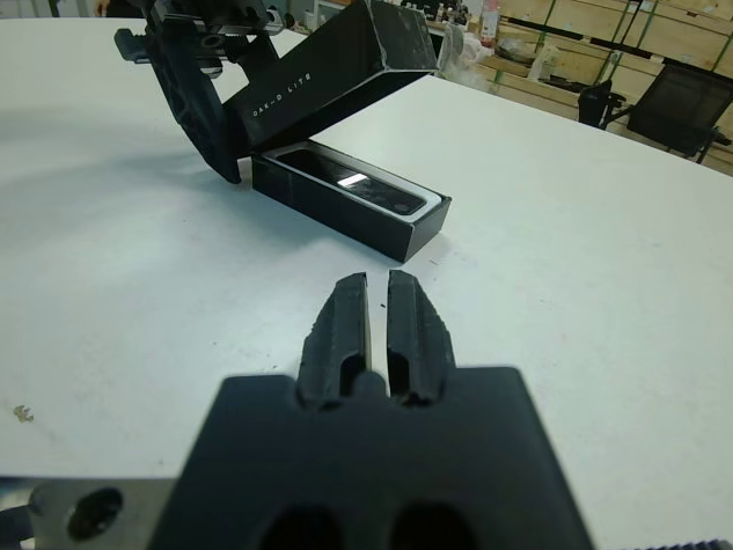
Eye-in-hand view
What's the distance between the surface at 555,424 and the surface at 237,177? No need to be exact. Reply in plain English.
A straight line from the surface at 555,424 to the surface at 237,177 would be 20 cm long.
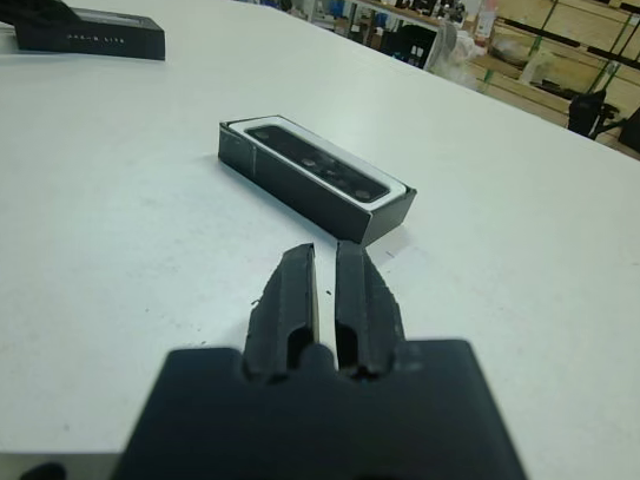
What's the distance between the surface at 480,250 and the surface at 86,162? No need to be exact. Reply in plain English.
A straight line from the surface at 480,250 to the surface at 86,162 would be 21 cm long.
